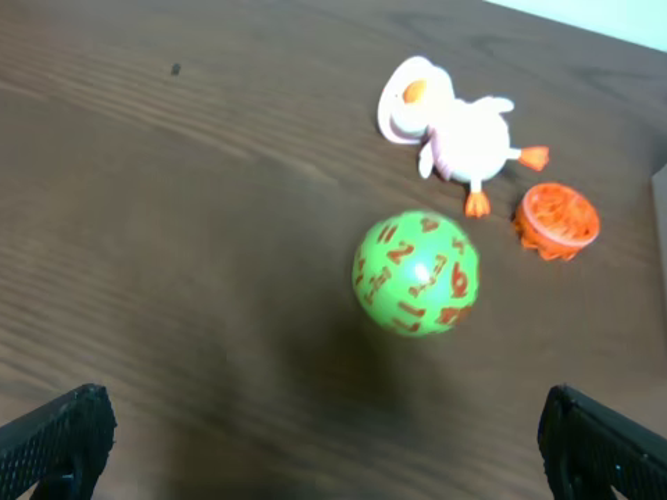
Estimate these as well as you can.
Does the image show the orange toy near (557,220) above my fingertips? Yes
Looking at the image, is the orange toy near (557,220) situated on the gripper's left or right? Right
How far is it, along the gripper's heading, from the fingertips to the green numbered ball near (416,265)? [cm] About 11.6cm
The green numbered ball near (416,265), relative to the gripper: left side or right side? Right
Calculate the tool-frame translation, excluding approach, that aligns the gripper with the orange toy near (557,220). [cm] 15.8cm to the right / 4.0cm down
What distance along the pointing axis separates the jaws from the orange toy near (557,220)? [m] About 0.204m
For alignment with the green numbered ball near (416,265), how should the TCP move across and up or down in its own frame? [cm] 4.6cm to the right / 2.7cm down
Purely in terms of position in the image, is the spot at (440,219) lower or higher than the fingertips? Higher
